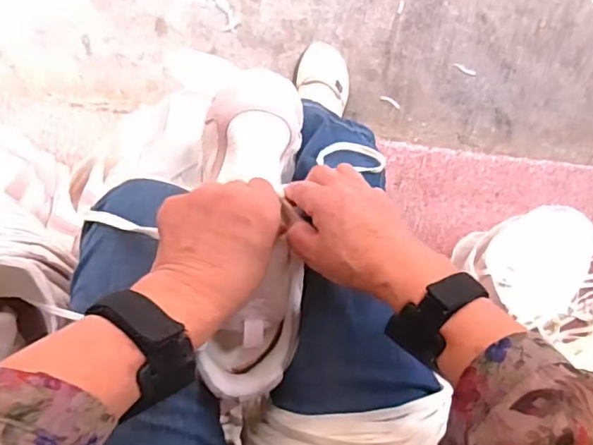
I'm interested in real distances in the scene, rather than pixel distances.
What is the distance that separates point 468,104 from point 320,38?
10.77 inches

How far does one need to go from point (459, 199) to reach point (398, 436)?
57.3 cm

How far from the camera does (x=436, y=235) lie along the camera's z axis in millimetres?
892

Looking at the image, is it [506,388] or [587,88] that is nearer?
[506,388]

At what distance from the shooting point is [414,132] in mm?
922

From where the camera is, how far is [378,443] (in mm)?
392

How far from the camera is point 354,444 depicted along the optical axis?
0.40 meters

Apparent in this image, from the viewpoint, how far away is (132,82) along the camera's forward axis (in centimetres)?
93.0

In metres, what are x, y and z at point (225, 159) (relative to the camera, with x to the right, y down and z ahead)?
(-0.053, -0.049, 0.453)

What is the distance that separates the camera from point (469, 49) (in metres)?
0.95

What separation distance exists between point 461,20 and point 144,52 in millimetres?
531

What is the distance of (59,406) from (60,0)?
857mm

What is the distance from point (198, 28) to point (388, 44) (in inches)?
12.29

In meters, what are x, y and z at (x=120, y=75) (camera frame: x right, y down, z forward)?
(-0.269, -0.227, 0.933)

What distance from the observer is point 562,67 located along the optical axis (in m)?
0.96

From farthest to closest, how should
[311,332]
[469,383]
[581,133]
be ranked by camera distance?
[581,133] → [311,332] → [469,383]

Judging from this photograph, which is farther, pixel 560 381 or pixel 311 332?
pixel 311 332

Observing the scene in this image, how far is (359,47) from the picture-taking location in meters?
0.94

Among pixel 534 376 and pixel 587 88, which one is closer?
pixel 534 376

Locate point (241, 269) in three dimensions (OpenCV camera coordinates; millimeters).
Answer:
(-32, 30, 349)

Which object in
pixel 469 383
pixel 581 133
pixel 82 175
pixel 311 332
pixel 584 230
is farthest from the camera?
pixel 581 133

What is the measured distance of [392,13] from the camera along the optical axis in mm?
958

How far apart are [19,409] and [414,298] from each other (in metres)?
0.21
